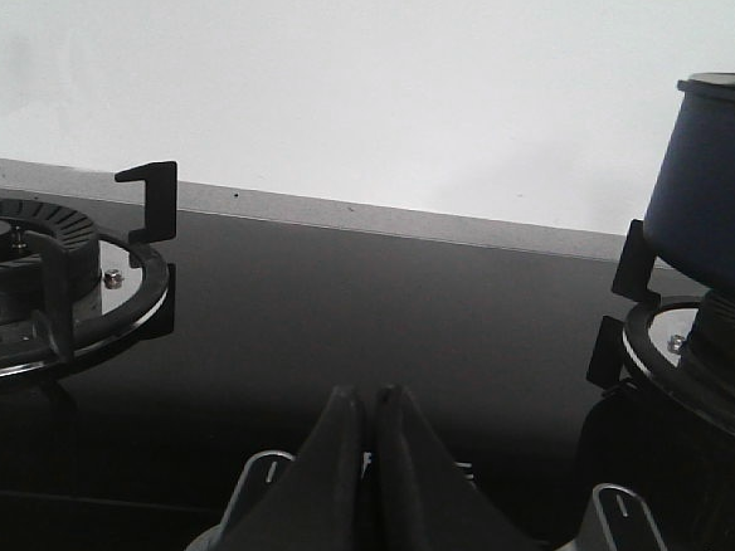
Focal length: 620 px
> In terms of depth, which comes first from the camera: the surface at (666, 190) or the surface at (342, 193)?
surface at (666, 190)
> How far do you reckon the surface at (342, 193) is from the surface at (490, 532) in cm? Round it. Number only.
51
> How far from the camera would you say the surface at (424, 14) is in cm? Round it. Number only.
51
> How far away from the viewer does the surface at (381, 5) sit in cm? Round it. Number only.
50
> I'd like to know the distance between the surface at (101, 193) and the surface at (424, 14). Use cm. Round it. Number only.
30
> what depth is the surface at (101, 193) at
Use cm. Round it. Number only.
50
> depth of the surface at (490, 532)
Use cm. Round it. Number only.
7
